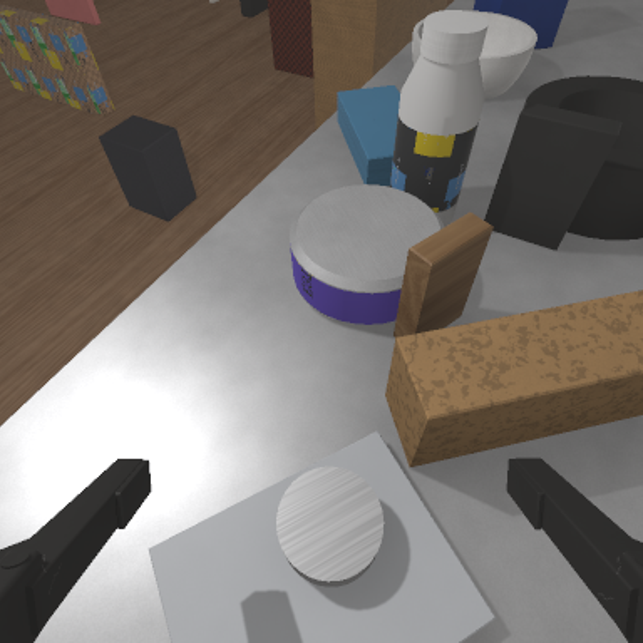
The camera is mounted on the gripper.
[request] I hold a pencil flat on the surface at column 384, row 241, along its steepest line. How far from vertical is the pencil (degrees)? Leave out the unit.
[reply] 90
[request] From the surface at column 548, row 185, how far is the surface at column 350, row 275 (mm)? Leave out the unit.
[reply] 127
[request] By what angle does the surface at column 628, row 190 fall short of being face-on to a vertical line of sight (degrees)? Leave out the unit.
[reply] 90
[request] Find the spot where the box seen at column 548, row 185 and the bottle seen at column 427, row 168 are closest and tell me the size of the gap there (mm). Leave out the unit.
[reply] 19
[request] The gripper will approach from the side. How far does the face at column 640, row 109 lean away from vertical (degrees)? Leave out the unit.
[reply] 0
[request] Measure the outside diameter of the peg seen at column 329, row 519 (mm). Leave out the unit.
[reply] 39
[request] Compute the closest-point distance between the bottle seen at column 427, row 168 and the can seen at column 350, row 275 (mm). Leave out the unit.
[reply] 6
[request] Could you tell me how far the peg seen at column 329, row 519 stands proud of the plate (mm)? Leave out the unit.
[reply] 14
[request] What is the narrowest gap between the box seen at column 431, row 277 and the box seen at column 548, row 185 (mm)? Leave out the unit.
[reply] 71
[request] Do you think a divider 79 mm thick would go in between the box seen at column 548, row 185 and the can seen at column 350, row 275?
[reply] No.
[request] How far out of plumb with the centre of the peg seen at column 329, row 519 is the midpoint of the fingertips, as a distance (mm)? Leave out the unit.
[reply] 3
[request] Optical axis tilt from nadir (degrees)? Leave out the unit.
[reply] 38
